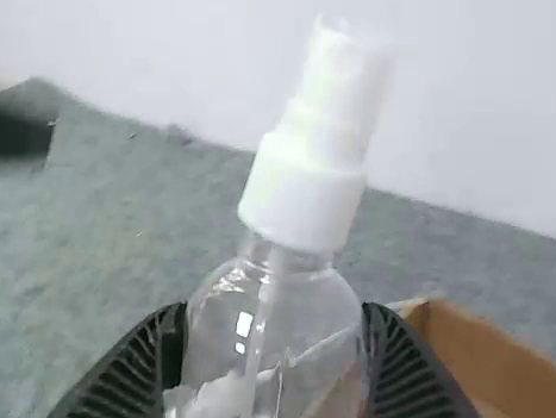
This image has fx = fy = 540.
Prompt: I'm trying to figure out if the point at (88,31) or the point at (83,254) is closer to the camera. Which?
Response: the point at (83,254)

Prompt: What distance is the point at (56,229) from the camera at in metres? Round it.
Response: 0.41 m

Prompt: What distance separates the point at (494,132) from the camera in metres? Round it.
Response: 0.44 m

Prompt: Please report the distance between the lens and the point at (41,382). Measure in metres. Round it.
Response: 0.30 m

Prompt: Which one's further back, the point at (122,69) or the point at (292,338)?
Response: the point at (122,69)

